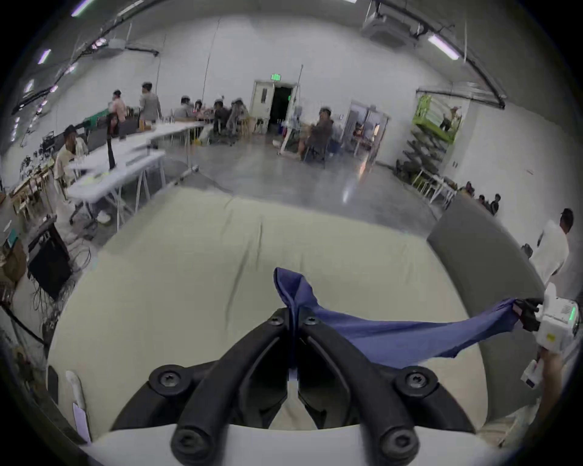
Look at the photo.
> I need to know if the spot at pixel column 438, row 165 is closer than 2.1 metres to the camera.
no
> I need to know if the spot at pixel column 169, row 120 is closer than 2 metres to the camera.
no
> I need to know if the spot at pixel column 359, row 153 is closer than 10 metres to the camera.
yes
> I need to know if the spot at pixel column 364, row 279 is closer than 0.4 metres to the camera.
no
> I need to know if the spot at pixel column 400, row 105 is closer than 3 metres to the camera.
no
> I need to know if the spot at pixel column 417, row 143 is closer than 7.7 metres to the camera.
yes
